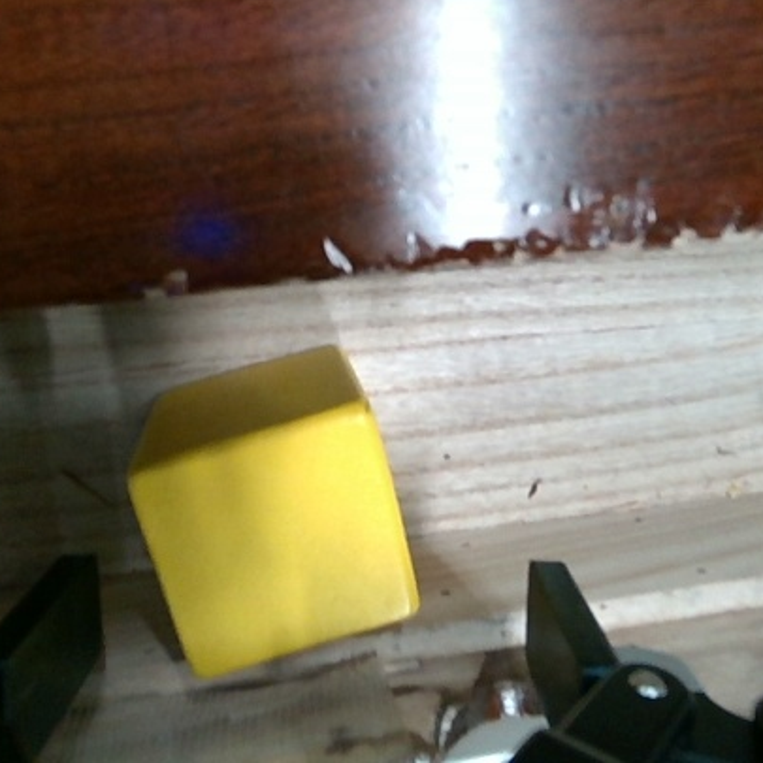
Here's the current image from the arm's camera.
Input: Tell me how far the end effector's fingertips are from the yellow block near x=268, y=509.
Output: Around 3.4cm, I'd say.
